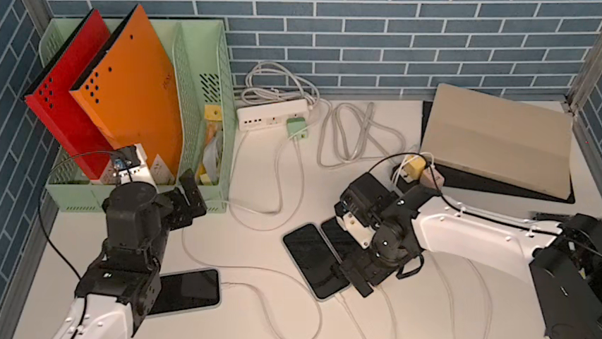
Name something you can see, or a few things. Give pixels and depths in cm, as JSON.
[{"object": "green file organizer", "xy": [56, 35], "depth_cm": 100.2}, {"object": "red folder", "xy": [53, 97], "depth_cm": 84.0}]
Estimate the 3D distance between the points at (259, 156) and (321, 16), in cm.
32.6
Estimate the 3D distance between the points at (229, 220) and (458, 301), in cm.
45.6
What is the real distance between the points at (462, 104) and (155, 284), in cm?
83.8
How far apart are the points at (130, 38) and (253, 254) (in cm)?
45.3
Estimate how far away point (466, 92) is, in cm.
123.7
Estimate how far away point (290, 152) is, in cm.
113.1
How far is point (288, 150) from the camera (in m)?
1.131
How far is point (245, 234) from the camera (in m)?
1.000
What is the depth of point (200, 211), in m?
0.788
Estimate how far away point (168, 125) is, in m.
1.060
